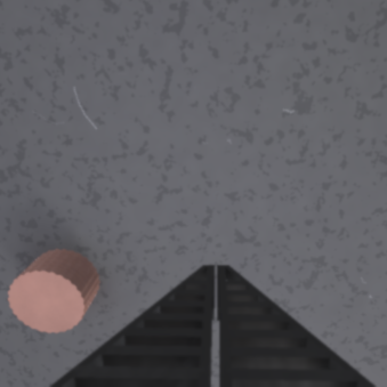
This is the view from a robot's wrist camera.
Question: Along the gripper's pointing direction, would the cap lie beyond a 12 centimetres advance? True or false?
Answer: false

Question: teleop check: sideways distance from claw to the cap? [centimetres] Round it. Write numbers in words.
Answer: left by eleven centimetres

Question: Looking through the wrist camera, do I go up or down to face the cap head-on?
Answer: down

